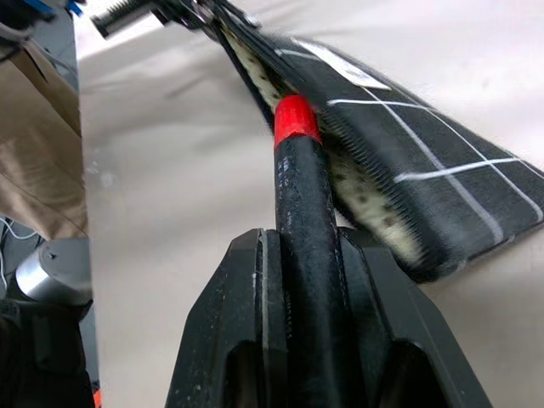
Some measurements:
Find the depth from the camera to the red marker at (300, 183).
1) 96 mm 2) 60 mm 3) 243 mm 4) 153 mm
1

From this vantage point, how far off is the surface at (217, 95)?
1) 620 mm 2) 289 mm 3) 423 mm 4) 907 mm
2

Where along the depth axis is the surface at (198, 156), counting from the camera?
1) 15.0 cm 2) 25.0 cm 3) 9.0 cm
2

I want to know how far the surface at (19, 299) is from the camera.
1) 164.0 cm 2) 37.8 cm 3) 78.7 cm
2

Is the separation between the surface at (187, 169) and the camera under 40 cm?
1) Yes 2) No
1

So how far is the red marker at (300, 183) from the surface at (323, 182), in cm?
0.7 cm

